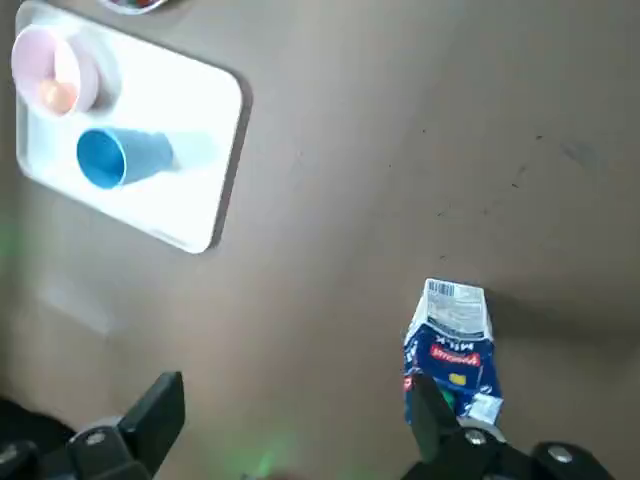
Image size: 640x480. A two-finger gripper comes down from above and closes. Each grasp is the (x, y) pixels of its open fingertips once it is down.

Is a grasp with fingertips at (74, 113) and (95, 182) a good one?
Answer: No

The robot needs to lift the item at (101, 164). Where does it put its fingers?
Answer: [[110, 120], [127, 191]]

